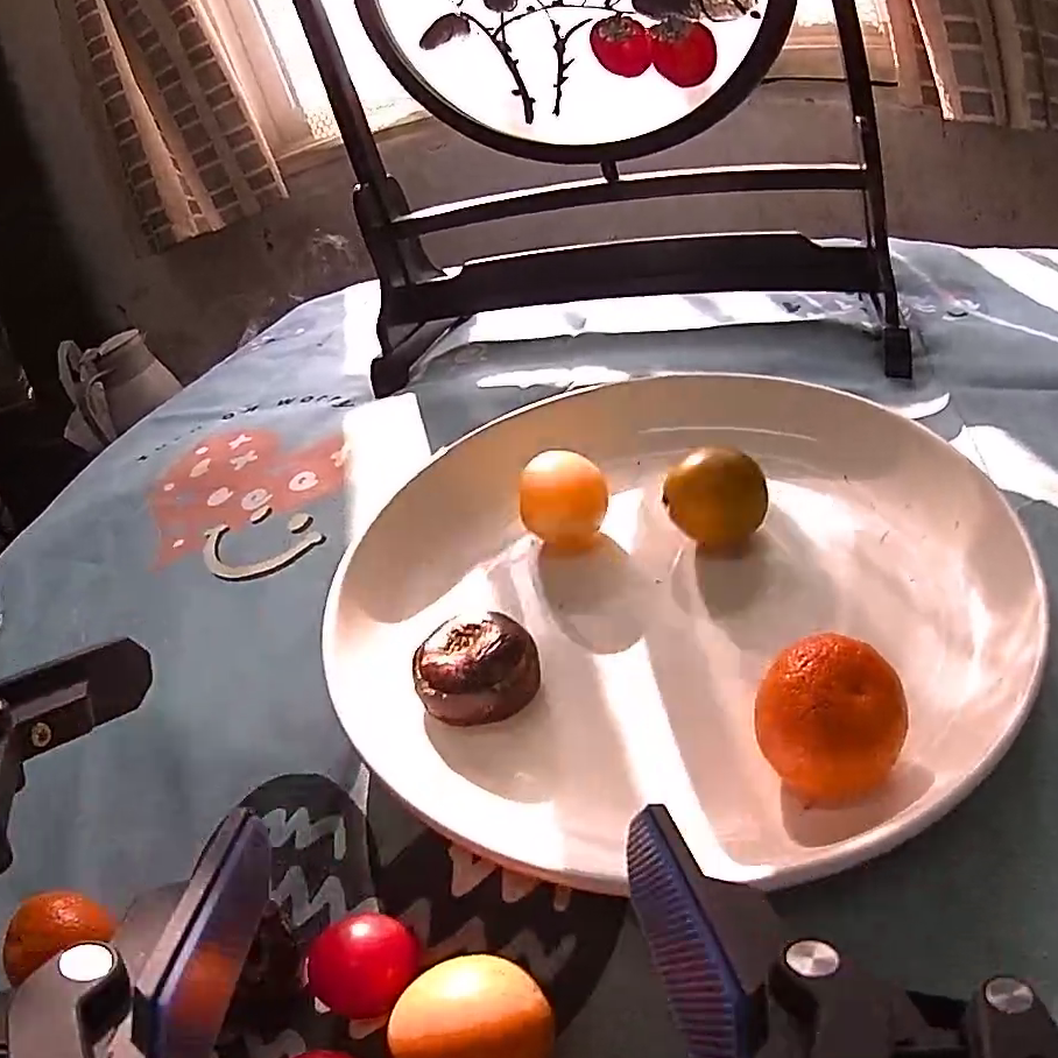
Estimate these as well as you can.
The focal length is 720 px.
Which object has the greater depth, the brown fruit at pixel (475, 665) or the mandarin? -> the brown fruit
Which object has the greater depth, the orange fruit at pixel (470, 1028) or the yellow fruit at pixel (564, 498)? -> the yellow fruit
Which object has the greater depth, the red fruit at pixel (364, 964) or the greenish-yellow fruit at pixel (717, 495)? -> the greenish-yellow fruit
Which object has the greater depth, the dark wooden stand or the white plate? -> the dark wooden stand
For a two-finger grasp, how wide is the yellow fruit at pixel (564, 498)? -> approximately 3.6 cm
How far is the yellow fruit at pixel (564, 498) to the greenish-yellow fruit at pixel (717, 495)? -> approximately 5.8 cm
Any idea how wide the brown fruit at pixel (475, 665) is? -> approximately 4.1 cm
